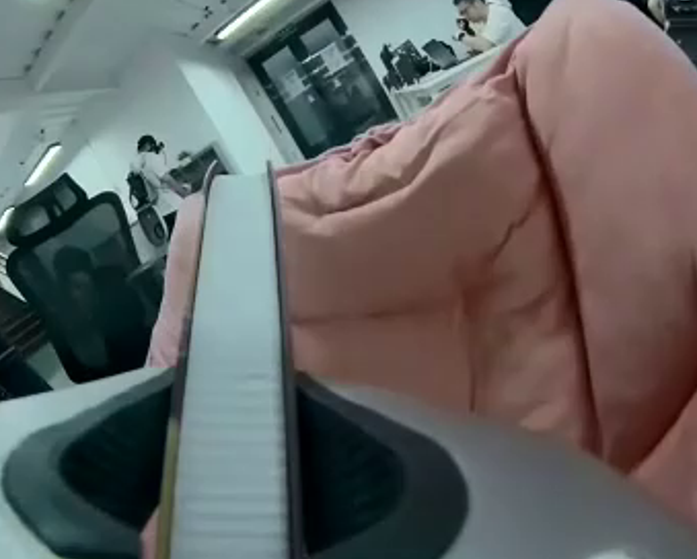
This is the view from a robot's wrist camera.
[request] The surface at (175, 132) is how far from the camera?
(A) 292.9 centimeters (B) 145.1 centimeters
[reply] (A) 292.9 centimeters
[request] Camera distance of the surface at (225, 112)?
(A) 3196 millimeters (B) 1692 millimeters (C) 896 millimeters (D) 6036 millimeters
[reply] (A) 3196 millimeters
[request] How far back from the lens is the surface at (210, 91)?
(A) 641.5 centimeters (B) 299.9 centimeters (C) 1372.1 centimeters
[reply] (B) 299.9 centimeters
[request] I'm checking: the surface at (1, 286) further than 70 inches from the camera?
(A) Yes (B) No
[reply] (A) Yes
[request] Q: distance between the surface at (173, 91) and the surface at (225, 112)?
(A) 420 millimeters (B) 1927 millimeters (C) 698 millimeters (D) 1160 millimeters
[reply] (C) 698 millimeters
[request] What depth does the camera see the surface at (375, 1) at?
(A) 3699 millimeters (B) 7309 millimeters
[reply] (A) 3699 millimeters
